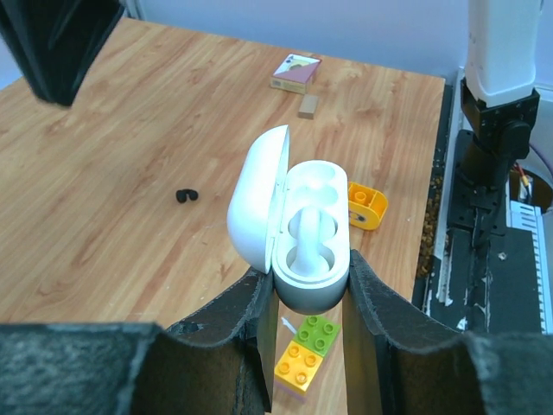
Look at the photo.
Prompt: Looking at this photo, what's the depth of the spot at (257, 132)?
Response: 58 cm

Prompt: camera to the spot at (8, 67) distance pls
Response: 68 cm

Prompt: From this vantage point, how far off is the spot at (252, 123)?
Response: 59 cm

Prompt: what is distance of the spot at (186, 81) to the camera
Response: 67 cm

Prompt: What's the length of the vector from the spot at (186, 81) to the spot at (8, 67)?
Response: 29 cm

Prompt: Guess how far the spot at (368, 283) is from the lens.
Response: 10 cm

Prompt: Work out how far the spot at (334, 86) is from the camera's viewpoint.
Response: 66 cm

